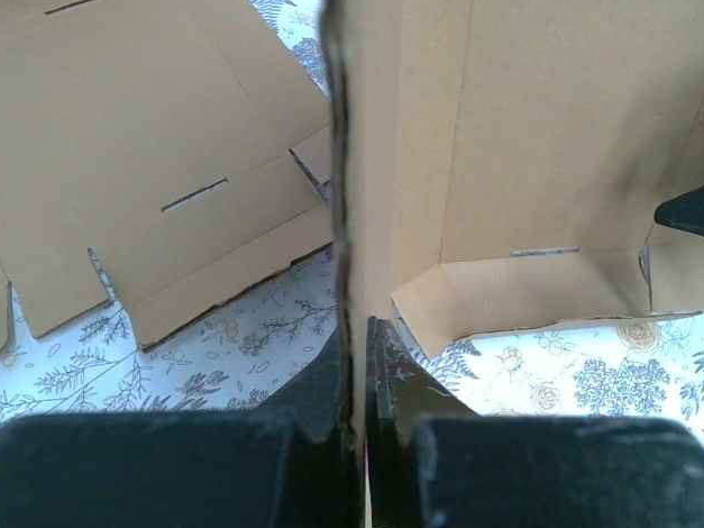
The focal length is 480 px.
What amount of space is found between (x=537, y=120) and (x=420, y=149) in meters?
0.08

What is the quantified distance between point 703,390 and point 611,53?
0.909 feet

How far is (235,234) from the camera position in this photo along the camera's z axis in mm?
399

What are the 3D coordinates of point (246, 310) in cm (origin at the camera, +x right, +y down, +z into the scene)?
(-8.1, 3.6, 37.8)

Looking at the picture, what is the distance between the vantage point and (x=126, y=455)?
3.2 cm

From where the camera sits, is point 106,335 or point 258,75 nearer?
point 106,335

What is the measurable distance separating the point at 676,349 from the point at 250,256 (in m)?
0.36

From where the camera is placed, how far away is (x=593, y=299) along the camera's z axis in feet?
1.29

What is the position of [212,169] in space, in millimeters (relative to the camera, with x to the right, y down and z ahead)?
(-120, -82, 424)

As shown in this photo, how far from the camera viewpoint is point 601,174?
0.35 metres

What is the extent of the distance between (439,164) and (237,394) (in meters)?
0.22

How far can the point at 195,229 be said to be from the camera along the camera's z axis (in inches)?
15.70

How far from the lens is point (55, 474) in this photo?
0.03 metres

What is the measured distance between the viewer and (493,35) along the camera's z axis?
0.28 metres

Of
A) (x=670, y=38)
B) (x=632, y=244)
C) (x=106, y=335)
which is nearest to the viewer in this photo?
(x=670, y=38)

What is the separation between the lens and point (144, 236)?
395 mm

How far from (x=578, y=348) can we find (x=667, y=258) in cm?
11.2

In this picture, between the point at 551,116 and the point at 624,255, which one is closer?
the point at 551,116

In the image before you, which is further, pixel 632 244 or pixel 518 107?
pixel 632 244

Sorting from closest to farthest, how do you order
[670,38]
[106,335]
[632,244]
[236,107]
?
[670,38] → [106,335] → [632,244] → [236,107]

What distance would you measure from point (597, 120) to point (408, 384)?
30.5 cm

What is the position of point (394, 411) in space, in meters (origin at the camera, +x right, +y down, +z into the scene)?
(0.007, 0.024, 0.077)

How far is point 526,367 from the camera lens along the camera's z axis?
372mm
